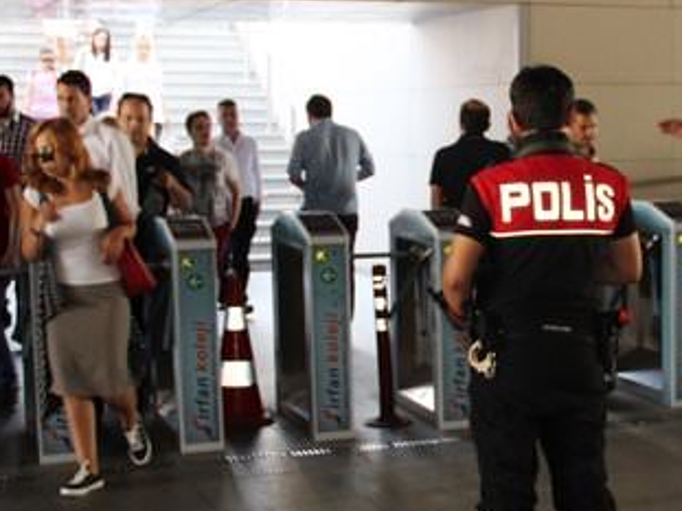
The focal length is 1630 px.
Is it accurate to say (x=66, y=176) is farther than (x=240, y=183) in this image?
No

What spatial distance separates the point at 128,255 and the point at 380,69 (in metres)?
7.26

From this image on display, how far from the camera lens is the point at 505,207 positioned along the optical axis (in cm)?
455

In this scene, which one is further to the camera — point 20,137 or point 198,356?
point 20,137

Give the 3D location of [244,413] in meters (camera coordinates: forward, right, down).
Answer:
(8.44, -0.48, 0.80)

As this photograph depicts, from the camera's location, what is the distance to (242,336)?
847cm

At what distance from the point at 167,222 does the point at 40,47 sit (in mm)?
13221

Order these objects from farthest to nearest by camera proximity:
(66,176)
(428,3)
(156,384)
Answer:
1. (428,3)
2. (156,384)
3. (66,176)

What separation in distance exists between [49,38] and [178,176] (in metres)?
11.9

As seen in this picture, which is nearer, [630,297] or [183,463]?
[183,463]

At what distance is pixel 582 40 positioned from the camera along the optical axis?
11.2 meters

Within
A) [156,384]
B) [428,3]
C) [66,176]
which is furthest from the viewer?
[428,3]

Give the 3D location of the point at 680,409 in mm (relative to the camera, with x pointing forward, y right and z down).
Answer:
(8481, 1791, 816)

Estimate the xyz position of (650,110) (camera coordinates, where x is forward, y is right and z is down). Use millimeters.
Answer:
(11364, 2185, -1027)

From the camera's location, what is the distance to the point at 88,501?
7.01 m

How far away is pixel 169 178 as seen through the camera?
29.6 ft

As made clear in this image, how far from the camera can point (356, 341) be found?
1156 cm

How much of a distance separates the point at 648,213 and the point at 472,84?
359cm

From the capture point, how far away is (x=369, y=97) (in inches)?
571

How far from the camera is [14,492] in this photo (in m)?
7.21

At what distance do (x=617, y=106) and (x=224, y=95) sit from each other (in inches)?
405

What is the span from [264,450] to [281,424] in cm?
61

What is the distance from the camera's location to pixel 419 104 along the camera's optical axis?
13.2 m
